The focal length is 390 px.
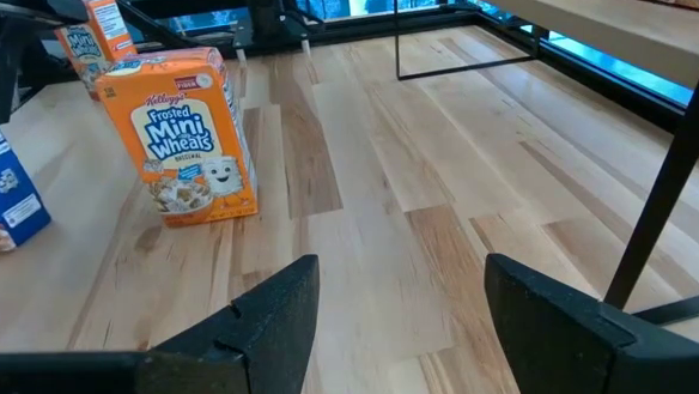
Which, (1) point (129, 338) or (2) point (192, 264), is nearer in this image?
(1) point (129, 338)

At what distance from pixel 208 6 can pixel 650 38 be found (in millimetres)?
1009

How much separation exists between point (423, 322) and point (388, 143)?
212mm

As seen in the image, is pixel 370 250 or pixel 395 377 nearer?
pixel 395 377

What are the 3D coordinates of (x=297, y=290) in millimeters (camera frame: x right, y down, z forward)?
(-11, 20, 84)

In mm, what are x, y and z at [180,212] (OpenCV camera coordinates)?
(-131, 12, 309)

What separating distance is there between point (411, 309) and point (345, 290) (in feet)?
0.145

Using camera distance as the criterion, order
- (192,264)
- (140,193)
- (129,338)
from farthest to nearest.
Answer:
(140,193), (192,264), (129,338)

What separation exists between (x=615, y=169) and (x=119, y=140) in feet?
1.677

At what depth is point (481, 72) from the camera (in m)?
0.517

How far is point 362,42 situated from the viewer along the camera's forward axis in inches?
26.51

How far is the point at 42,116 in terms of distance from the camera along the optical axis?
53.2cm

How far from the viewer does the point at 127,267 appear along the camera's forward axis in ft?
0.944

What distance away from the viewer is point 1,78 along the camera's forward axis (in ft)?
0.946

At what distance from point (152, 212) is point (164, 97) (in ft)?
0.398

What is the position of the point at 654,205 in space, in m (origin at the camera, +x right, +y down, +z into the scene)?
(0.125, 0.003, 0.151)

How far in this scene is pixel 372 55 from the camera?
61.1cm

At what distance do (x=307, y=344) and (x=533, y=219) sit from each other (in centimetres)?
24.0

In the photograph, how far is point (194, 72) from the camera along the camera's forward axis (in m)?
0.252

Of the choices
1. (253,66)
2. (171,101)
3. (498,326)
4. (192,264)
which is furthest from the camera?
(253,66)

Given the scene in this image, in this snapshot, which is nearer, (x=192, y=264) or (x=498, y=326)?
(x=498, y=326)

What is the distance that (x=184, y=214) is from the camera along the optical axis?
0.311 meters

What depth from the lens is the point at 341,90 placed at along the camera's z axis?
0.512 metres
